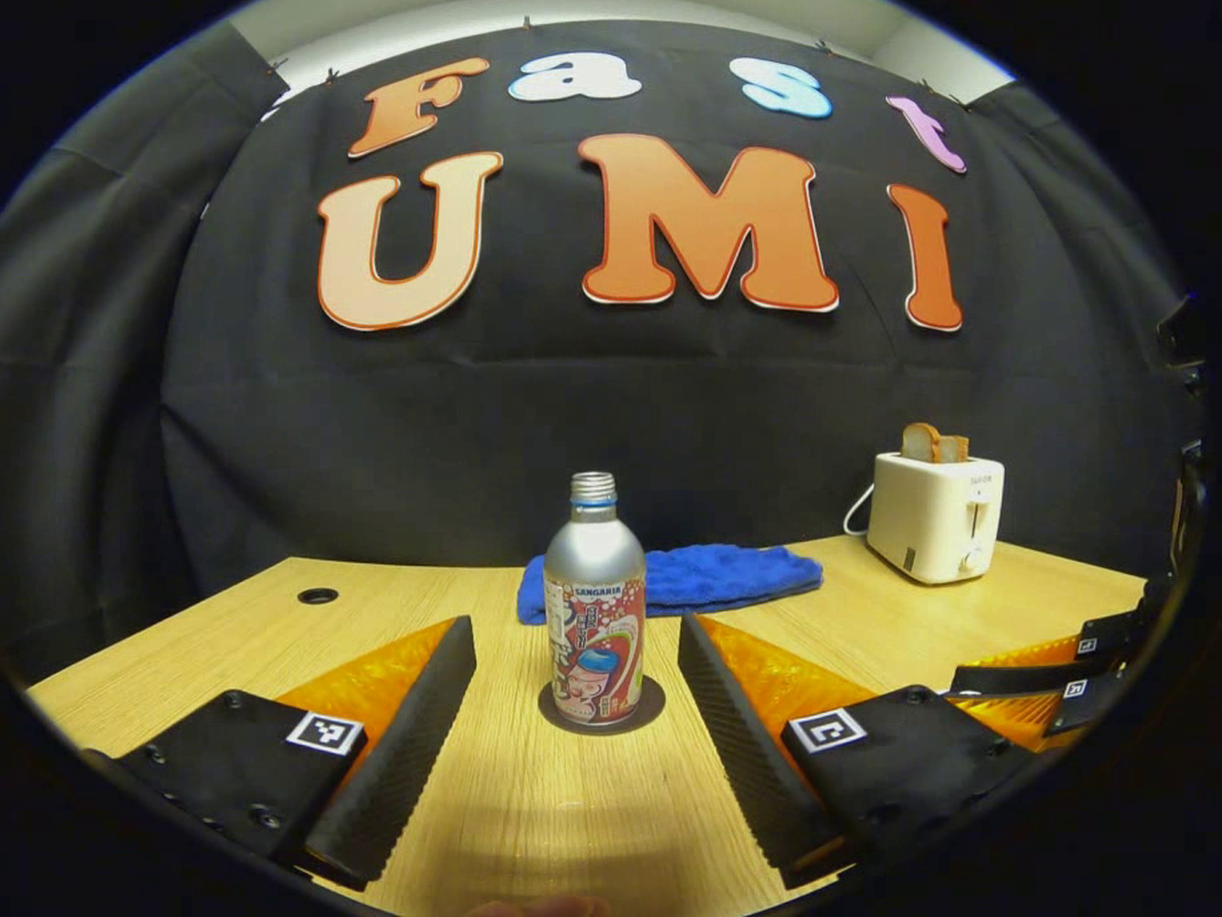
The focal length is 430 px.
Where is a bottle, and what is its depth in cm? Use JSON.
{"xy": [592, 565], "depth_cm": 21.4}
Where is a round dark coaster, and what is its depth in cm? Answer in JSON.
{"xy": [651, 701], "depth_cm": 25.0}
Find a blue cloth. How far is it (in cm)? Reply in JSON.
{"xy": [710, 578], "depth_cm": 42.0}
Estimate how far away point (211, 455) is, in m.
0.510
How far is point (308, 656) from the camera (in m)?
0.297
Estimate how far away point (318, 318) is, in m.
0.508
